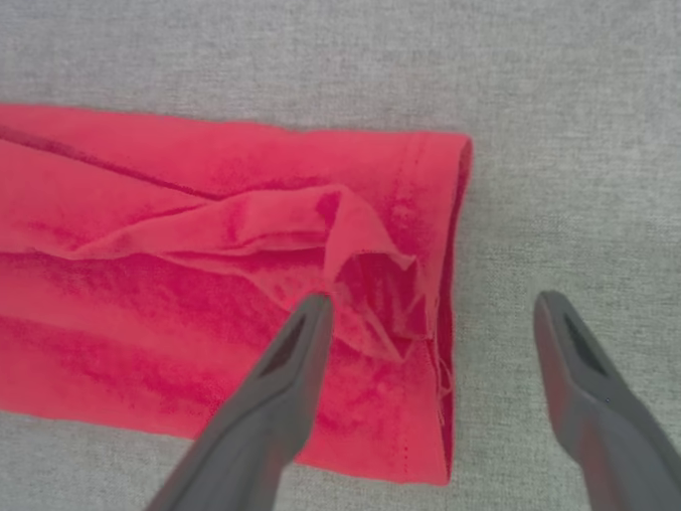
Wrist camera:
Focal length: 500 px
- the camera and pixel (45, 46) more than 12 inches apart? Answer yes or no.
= no
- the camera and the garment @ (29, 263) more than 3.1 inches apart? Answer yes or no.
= yes
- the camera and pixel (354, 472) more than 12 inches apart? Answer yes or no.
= no
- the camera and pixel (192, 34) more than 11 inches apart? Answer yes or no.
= no
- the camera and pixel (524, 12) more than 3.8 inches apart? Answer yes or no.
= yes
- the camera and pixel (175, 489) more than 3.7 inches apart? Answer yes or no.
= no
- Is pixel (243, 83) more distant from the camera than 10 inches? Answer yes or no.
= no
